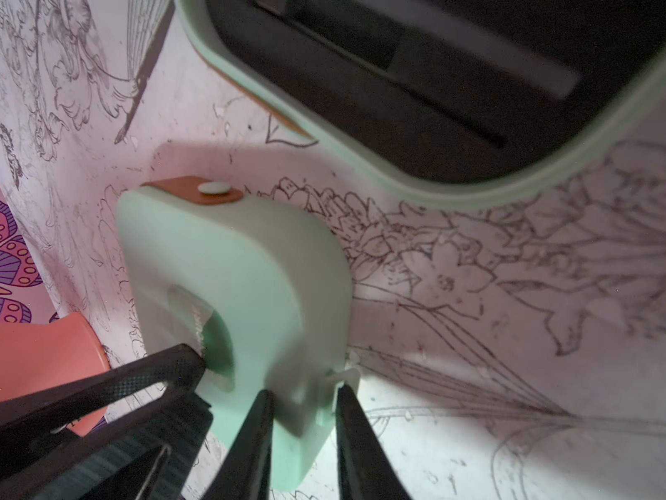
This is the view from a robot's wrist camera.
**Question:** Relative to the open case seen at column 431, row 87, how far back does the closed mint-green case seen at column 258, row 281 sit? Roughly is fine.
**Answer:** 21 millimetres

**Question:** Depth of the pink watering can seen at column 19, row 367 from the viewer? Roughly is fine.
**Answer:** 257 millimetres

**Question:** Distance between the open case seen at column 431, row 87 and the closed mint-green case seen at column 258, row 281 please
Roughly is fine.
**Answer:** 60 millimetres

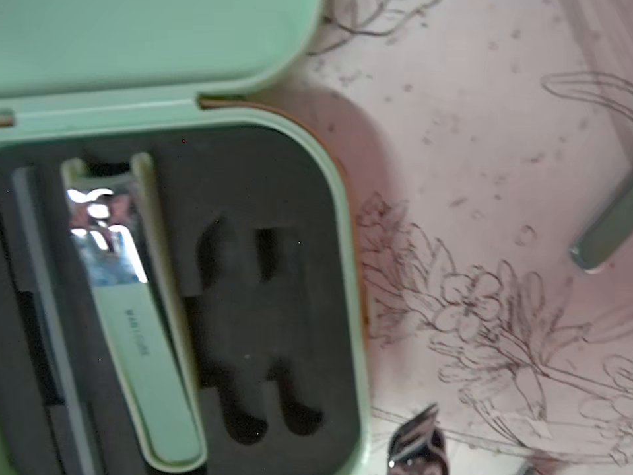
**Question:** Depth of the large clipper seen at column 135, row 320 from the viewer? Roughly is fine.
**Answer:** 129 millimetres

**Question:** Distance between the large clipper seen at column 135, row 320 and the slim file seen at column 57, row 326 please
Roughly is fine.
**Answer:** 22 millimetres

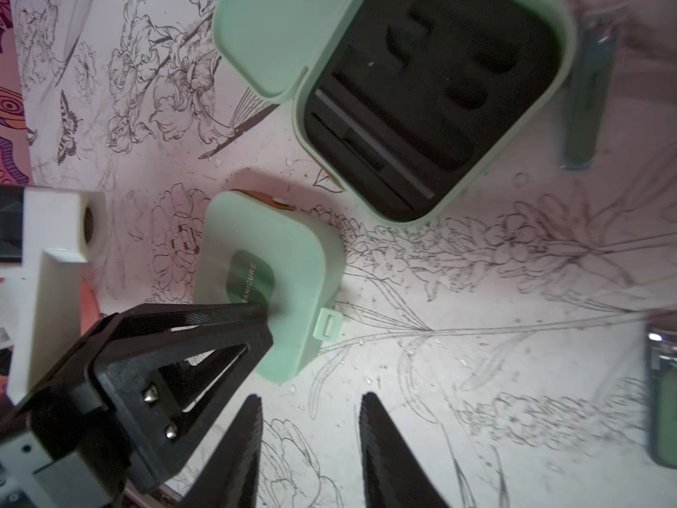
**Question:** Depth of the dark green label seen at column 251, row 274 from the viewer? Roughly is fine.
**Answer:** 191 millimetres

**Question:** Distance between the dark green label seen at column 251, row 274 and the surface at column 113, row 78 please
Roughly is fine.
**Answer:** 279 millimetres

